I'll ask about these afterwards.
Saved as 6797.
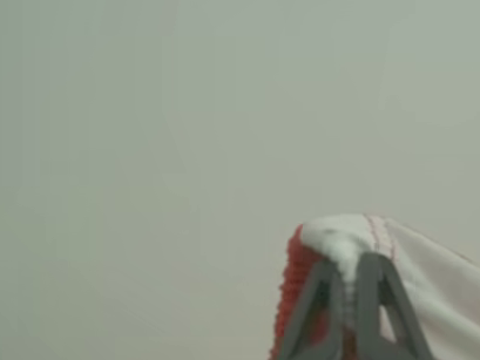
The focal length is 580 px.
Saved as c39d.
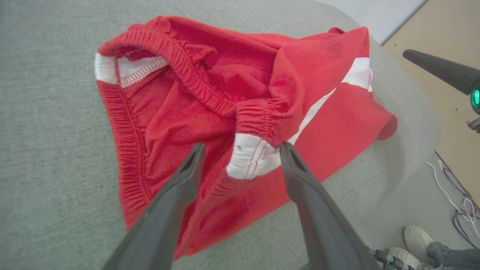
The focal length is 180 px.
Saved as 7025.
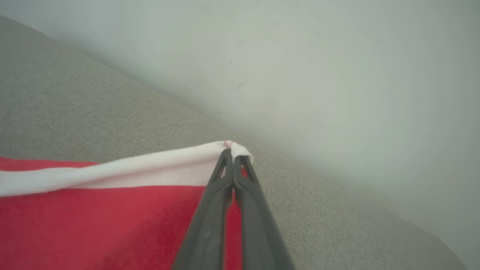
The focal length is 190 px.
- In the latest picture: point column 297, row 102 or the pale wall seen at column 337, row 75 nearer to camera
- the pale wall seen at column 337, row 75
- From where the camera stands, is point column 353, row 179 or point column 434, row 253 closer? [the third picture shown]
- point column 434, row 253
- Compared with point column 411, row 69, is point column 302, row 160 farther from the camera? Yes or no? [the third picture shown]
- yes
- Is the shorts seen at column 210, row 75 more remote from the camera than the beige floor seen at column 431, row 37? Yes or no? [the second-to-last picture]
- no
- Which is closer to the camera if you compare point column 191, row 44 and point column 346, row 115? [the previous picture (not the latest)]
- point column 191, row 44
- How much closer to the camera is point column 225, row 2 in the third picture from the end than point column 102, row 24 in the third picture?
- 0.068m
